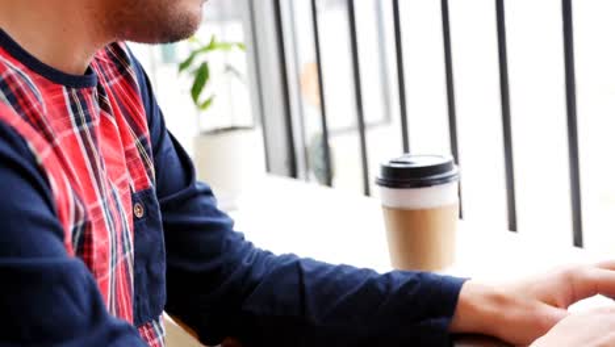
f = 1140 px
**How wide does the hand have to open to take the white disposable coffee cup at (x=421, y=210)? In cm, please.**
8.6 centimetres.

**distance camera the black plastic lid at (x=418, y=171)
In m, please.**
1.316 metres.

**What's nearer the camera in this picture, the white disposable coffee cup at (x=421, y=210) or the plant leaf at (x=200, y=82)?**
The white disposable coffee cup.

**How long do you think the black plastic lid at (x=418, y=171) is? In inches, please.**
3.6 inches.

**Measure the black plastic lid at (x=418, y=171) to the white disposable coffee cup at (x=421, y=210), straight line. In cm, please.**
4.6 centimetres.

